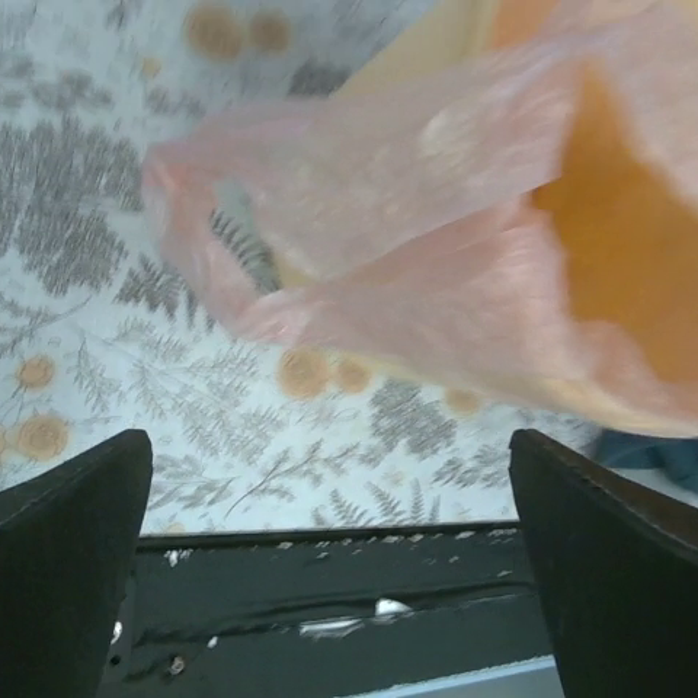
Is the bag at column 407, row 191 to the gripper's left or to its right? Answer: right
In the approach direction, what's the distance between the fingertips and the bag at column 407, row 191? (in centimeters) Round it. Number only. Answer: 8
